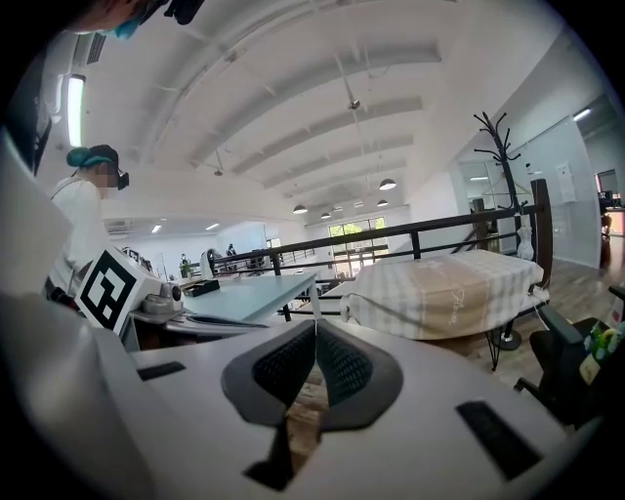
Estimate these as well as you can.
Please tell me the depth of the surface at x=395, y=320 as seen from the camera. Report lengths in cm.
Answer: Maybe 57.0 centimetres.
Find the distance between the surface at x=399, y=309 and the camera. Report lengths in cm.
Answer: I'd say 55.2 centimetres.
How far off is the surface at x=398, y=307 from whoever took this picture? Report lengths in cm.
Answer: Around 55.3 centimetres.
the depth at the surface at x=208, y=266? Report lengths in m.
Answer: Depth: 1.359 metres.
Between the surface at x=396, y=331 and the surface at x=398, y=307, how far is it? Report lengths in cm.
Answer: The distance is about 13.7 centimetres.
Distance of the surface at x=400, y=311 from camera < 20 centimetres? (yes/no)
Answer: No
